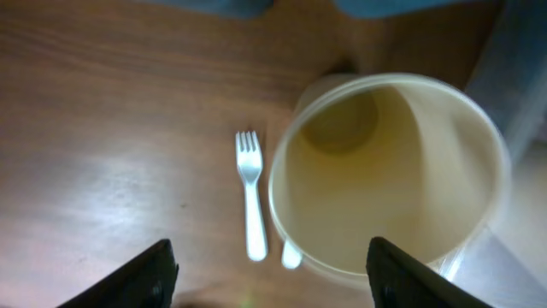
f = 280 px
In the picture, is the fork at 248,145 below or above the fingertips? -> Above
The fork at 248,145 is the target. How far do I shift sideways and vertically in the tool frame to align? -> Left: 2.7 cm; down: 4.5 cm
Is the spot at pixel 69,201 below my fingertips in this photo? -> No
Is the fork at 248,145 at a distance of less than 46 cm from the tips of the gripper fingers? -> Yes
